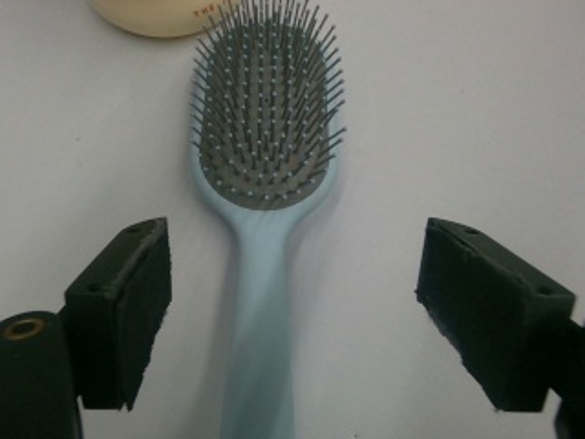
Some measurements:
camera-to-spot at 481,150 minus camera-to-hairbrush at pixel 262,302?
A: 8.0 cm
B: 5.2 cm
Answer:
B
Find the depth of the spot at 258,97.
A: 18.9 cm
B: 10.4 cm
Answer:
A
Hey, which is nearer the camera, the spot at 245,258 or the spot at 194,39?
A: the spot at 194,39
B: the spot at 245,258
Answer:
B
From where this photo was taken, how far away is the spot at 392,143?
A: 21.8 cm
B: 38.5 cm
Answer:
A
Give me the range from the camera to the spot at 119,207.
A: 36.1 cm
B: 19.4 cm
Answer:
B
